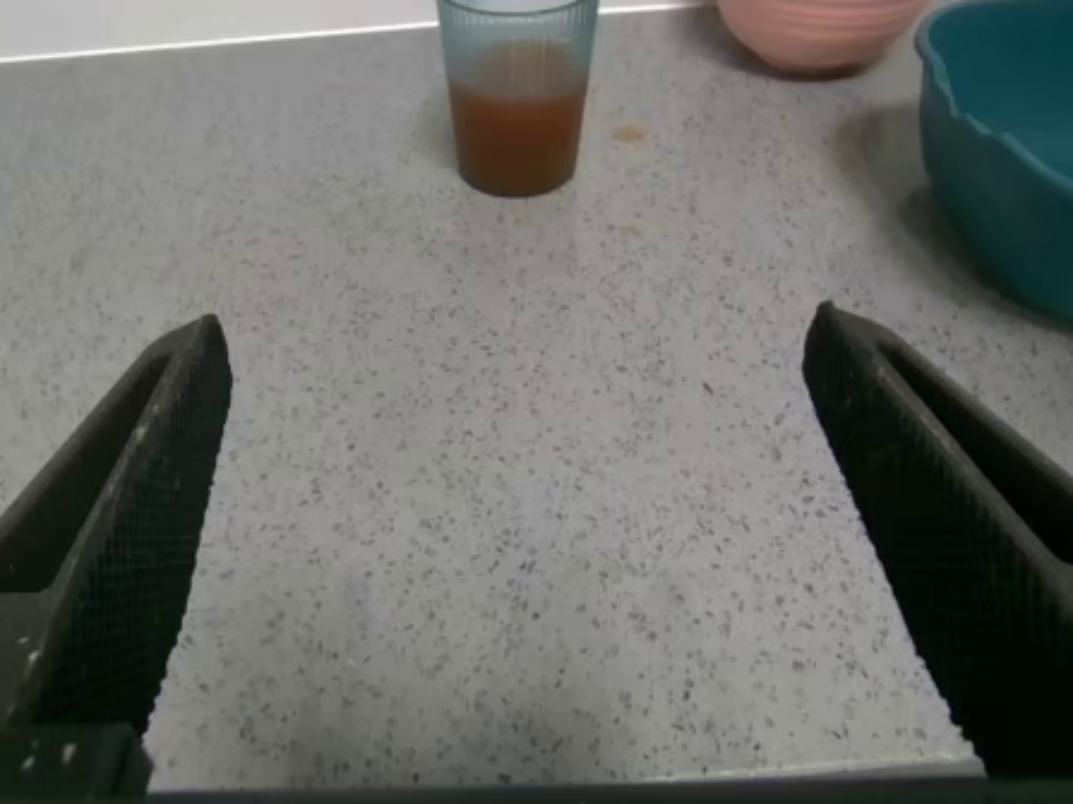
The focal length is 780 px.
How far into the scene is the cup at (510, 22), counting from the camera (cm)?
36.5 centimeters
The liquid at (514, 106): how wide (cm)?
6.9 centimeters
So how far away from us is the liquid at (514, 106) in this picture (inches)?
15.7 inches
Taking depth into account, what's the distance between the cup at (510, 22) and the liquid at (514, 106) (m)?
0.044 meters
